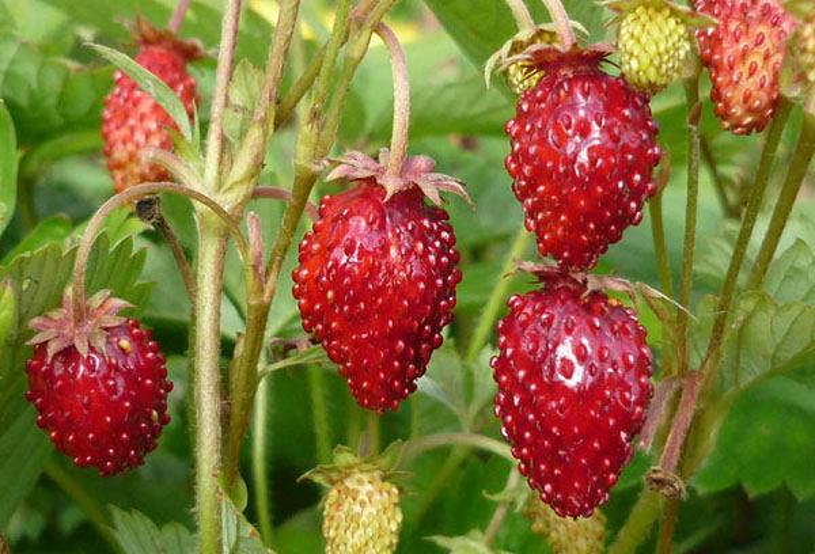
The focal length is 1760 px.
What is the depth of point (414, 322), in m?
0.134
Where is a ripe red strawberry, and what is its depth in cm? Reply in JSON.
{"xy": [379, 277], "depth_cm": 13.3}
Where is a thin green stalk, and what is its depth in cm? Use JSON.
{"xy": [687, 216], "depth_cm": 14.6}
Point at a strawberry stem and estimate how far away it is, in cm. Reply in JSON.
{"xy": [127, 198], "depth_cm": 13.8}
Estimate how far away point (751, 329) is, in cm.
15.1
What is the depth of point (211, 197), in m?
0.142
